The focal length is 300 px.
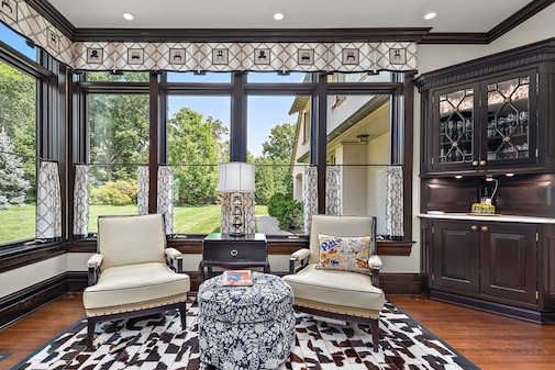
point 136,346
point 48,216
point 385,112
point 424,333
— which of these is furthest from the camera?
point 385,112

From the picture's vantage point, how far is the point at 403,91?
12.7ft

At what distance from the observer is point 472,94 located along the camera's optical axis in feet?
11.4

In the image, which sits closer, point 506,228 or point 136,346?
point 136,346

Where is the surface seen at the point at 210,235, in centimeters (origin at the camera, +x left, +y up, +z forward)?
(78, -58, 335)

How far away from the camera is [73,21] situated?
131 inches

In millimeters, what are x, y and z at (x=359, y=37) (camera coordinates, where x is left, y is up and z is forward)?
(-955, 1733, 3689)

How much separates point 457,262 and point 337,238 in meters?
1.49

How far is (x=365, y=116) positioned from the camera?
13.5 feet

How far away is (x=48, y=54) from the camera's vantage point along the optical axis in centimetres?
315

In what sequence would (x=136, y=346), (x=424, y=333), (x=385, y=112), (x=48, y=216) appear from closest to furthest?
1. (x=136, y=346)
2. (x=424, y=333)
3. (x=48, y=216)
4. (x=385, y=112)

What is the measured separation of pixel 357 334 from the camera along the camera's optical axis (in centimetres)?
260

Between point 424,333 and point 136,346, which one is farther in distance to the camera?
point 424,333

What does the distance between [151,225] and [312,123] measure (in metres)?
2.29

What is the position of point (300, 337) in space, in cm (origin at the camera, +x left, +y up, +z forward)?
(-19, -129, 250)

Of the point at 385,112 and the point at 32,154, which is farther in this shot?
the point at 385,112

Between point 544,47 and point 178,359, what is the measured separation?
4.19 metres

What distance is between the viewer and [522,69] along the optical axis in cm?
319

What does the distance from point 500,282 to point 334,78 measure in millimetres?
2880

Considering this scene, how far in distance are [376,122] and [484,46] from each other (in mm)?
1496

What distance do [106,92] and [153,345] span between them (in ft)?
10.1

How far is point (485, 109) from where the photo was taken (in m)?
3.37

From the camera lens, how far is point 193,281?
360cm
